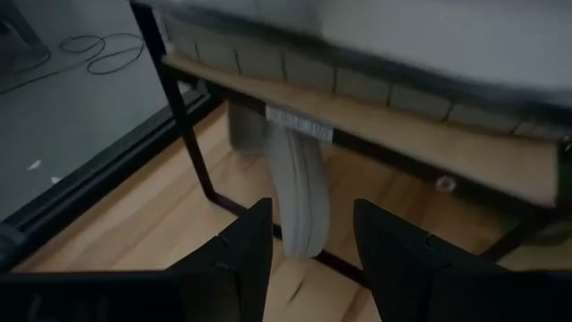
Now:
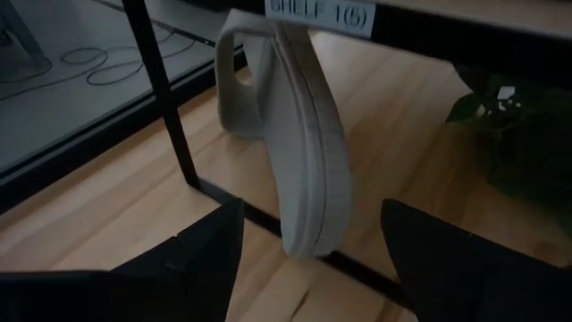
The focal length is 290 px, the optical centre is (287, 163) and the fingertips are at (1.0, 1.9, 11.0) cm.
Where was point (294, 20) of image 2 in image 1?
[285, 124]
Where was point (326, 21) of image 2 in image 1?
[304, 130]
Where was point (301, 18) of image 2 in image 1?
[289, 124]
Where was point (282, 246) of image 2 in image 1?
[283, 248]
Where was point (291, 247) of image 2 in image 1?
[290, 249]
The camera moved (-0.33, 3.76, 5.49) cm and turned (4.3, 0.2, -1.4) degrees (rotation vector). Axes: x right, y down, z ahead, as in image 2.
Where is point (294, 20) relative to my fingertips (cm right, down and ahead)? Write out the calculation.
Match in image 1: (285, 124)
Lens distortion: small
Without the rotation = (285, 124) rotated by (-4.3, -0.2, 1.4) degrees = (285, 146)
Shift in y = 146 - 20 = 126 px
Pixels from centre = 146 - 163 = -17 px
Depth = (focal length * move down - pixels from centre * move ahead) / shift = (290 * 3.76 - (-17) * 5.49) / 126 = (1090.4 - (-93.33)) / 126 = 1183.73 / 126 = 9.4 cm
Right of the camera = (x - centre x) * depth / focal length = (294 - 287) * 9.4 / 290 = 0.2 cm
Down from the camera = (y - centre y) * depth / focal length = (20 - 163) * 9.4 / 290 = -4.6 cm
Offset = (right, down, depth) - fingertips = (0.2, -4.6, 9.4) - (1.0, 1.9, 11.0) = (-0.8, -6.5, -1.6) cm
Between the fingers? no
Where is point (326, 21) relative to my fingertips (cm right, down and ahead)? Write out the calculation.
Match in image 1: (304, 130)
Lens distortion: small
Without the rotation = (304, 130) rotated by (-4.3, -0.2, 1.4) degrees = (303, 152)
Shift in y = 152 - 21 = 131 px
Pixels from centre = 152 - 163 = -11 px
Depth = (focal length * move down - pixels from centre * move ahead) / shift = (290 * 3.76 - (-11) * 5.49) / 131 = (1090.4 - (-60.39)) / 131 = 1150.79 / 131 = 8.8 cm
Right of the camera = (x - centre x) * depth / focal length = (326 - 287) * 8.8 / 290 = 1.2 cm
Down from the camera = (y - centre y) * depth / focal length = (21 - 163) * 8.8 / 290 = -4.3 cm
Offset = (right, down, depth) - fingertips = (1.2, -4.3, 8.8) - (1.0, 1.9, 11.0) = (0.2, -6.2, -2.2) cm
Between the fingers? no
